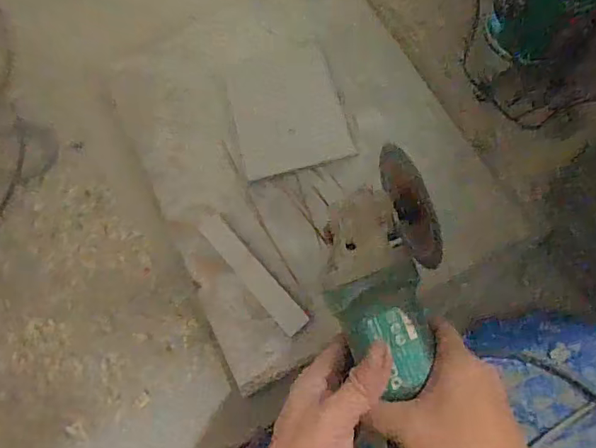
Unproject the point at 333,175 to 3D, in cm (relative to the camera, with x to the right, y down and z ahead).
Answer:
(3.9, -5.4, 53.7)

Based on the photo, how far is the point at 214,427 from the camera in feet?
1.571

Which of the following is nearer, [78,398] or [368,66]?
[78,398]

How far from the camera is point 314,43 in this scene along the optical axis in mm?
576

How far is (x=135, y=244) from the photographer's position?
0.542 m

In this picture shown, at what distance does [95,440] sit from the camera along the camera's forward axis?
19.24 inches

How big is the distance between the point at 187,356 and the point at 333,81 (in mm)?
347

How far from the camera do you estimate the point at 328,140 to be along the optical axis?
21.51 inches

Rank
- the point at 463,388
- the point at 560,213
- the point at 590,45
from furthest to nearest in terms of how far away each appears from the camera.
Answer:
the point at 560,213
the point at 590,45
the point at 463,388

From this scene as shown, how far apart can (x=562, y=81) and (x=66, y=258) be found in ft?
1.868

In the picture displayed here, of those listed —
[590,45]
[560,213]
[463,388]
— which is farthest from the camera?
[560,213]

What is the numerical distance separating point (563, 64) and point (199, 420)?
517mm

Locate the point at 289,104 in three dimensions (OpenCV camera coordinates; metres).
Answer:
(-0.009, -0.138, 0.558)

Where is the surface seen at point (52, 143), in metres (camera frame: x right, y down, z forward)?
(-0.297, -0.097, 0.584)

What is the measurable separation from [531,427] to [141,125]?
1.792 feet

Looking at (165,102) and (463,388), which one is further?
(165,102)

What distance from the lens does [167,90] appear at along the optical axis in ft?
1.898

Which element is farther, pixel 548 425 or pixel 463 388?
pixel 548 425

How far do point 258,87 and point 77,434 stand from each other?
0.419m

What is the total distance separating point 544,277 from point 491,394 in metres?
0.259

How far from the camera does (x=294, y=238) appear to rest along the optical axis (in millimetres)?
511

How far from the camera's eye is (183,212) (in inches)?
20.85

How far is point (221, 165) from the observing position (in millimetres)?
540
